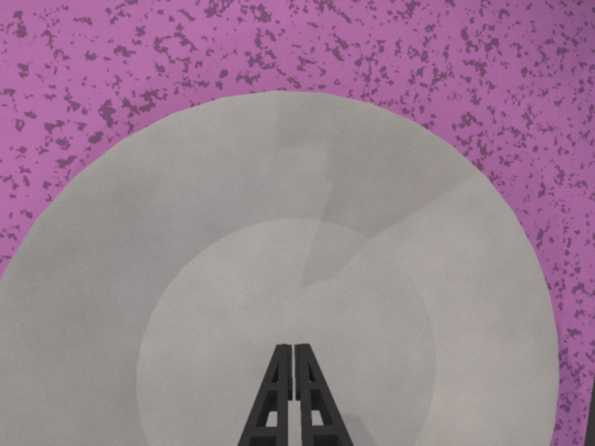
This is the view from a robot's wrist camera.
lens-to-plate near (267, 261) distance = 153 mm.
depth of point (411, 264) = 163 mm.
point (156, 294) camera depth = 144 mm.
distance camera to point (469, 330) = 163 mm.
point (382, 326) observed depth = 161 mm.
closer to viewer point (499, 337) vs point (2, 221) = Point (2, 221).
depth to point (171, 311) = 146 mm.
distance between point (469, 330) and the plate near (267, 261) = 83 mm.
